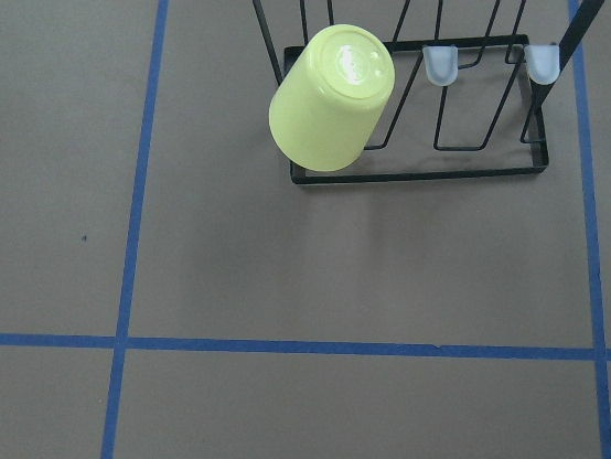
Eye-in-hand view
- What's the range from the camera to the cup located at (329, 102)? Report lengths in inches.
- approximately 11.9 inches
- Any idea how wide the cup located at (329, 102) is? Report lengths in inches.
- approximately 2.5 inches
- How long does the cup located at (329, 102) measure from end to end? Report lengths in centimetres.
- approximately 10.0 centimetres
